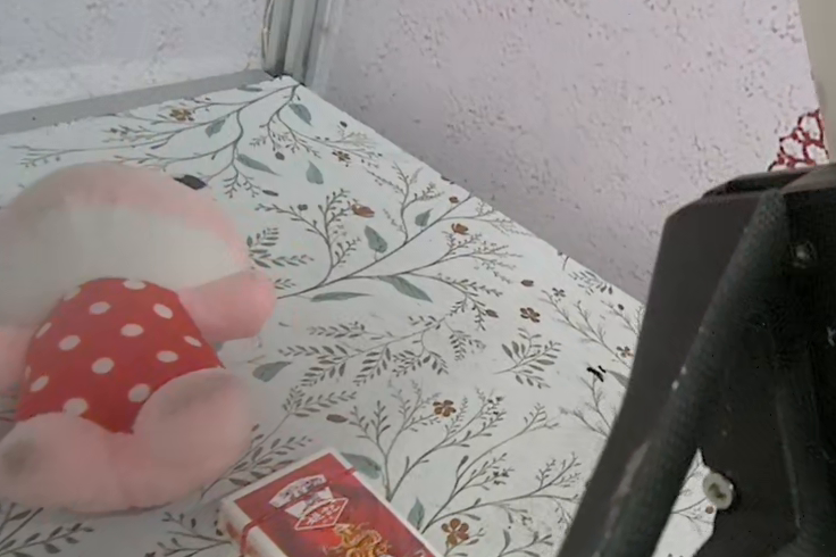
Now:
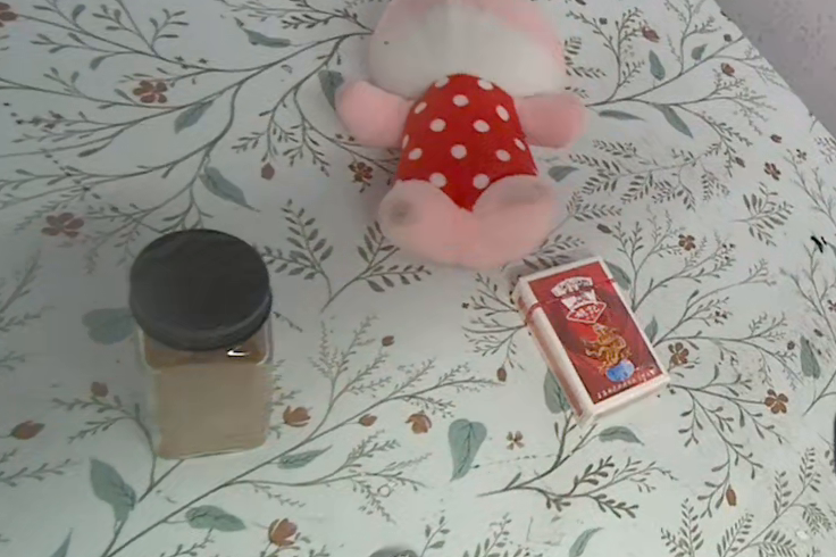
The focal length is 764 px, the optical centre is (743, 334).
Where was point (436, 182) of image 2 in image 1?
[74, 410]
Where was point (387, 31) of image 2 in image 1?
out of view
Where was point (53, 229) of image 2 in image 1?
out of view
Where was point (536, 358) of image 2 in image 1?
out of view
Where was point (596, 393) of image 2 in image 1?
out of view
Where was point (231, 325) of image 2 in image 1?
out of view
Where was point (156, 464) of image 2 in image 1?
out of view
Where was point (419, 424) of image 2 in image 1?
out of view
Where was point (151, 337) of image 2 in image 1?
out of view
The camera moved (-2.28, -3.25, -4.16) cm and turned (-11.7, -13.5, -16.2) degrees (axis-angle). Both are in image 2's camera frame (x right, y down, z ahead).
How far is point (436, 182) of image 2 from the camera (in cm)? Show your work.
In image 1: (74, 410)
Lens distortion: small, but non-square pixels can throw off triangulation
Depth ≈ 41.1 cm
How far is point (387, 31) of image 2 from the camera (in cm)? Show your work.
In image 1: out of view, so can't triangulate
Depth ≈ 44.1 cm
